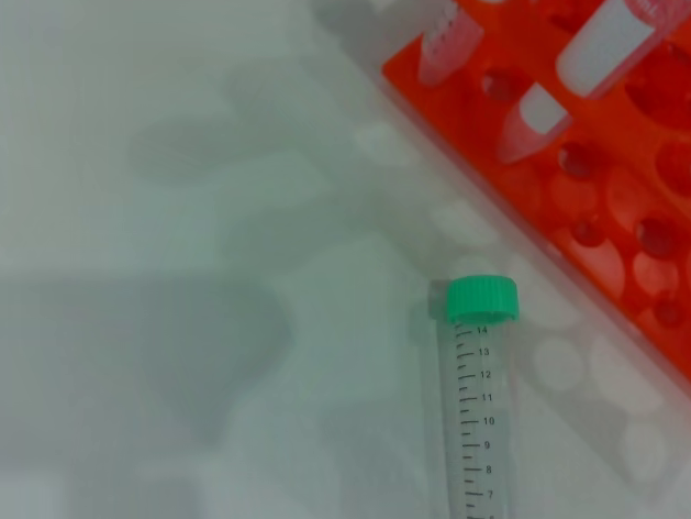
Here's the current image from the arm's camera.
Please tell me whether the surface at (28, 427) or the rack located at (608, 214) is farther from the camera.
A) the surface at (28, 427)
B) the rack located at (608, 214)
B
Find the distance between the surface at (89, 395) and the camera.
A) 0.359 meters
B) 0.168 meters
B
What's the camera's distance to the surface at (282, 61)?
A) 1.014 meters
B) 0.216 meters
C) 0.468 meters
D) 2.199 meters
B
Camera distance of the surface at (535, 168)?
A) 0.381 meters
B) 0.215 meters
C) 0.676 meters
B
